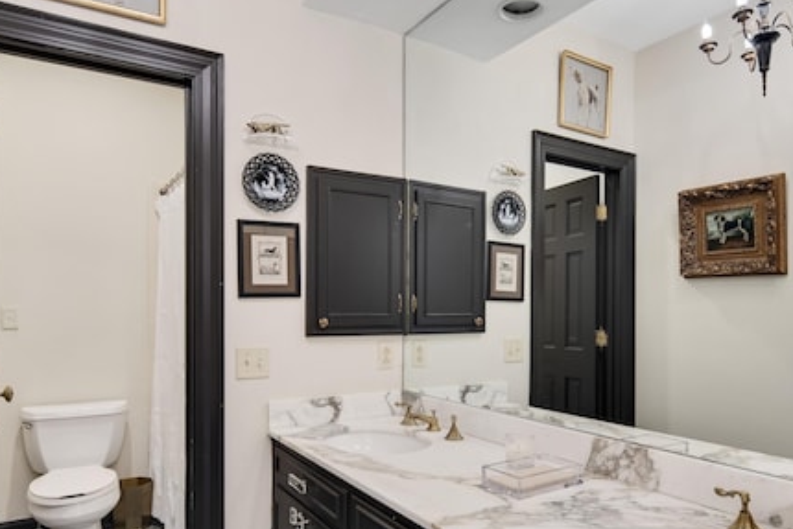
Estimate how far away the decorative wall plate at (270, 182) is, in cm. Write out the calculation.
Edges: (270, 152), (270, 212)
Real size ≈ 23.5 cm
Apparent size = 212 - 152 = 60 px
Focal length ≈ 590 px
Depth = focal length × real size / apparent size = 590 × 23.5 / 60 = 231.1 cm
